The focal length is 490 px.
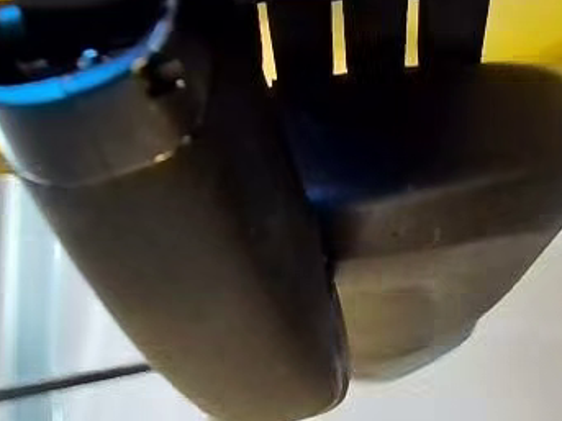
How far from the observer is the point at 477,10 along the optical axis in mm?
87

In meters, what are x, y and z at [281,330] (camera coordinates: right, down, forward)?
(0.000, 0.017, 0.073)

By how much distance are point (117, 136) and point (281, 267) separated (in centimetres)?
2.8

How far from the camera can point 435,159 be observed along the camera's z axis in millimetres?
80

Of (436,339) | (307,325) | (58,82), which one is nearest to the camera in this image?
(58,82)

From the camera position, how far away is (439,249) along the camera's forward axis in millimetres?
81

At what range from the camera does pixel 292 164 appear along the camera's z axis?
0.068 m

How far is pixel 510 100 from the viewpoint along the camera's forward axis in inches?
3.33

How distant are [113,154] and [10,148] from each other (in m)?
0.011

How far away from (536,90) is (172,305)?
73 millimetres

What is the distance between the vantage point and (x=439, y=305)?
100 millimetres

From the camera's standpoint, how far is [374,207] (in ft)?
0.250

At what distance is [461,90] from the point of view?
86mm

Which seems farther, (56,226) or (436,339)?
(436,339)

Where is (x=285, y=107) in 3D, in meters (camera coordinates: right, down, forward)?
(0.001, -0.018, 0.087)

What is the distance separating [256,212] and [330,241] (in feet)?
0.062

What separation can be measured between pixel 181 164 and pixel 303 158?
29 millimetres

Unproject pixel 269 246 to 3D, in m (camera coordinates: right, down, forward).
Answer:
(-0.001, 0.005, 0.066)

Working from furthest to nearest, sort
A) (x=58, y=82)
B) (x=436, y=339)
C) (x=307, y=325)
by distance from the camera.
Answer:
(x=436, y=339) > (x=307, y=325) > (x=58, y=82)

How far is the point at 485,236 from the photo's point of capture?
0.082 metres

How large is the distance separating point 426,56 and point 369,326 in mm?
56

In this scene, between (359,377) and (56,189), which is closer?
(56,189)

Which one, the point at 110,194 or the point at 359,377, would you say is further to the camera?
the point at 359,377
